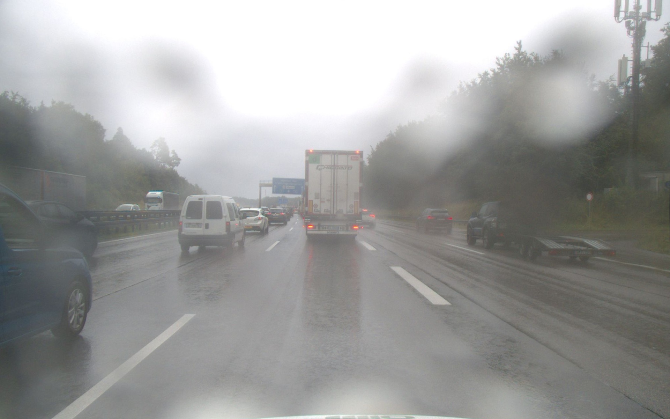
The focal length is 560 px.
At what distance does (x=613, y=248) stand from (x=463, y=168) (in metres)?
64.3

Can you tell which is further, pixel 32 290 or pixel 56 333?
pixel 56 333

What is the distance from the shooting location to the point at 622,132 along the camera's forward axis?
187 feet

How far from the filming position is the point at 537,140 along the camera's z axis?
1821 inches

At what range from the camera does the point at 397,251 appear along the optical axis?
2495 cm

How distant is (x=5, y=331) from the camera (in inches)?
198

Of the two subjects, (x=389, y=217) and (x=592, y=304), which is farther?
(x=389, y=217)

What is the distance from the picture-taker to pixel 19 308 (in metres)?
5.09

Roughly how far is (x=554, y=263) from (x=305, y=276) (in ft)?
39.2

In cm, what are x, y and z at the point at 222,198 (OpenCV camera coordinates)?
(-392, -26, 1875)

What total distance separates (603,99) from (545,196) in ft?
78.4

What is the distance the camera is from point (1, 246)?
4974 millimetres

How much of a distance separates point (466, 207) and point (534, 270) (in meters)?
48.8

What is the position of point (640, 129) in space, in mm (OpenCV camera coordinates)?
(29579, -7193, 55602)

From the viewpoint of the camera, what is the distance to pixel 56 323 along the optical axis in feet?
19.9

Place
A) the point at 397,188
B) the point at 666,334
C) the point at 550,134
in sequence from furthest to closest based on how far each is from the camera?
the point at 550,134 → the point at 397,188 → the point at 666,334

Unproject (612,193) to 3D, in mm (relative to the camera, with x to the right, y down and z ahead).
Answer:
(21308, -948, 44116)

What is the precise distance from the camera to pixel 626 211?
140ft

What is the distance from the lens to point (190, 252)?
60.9 ft

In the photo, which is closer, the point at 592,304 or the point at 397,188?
the point at 592,304

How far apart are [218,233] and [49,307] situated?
1281 centimetres

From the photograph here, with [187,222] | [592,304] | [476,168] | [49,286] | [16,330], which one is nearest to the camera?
[16,330]

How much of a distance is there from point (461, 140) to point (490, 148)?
13.1 metres
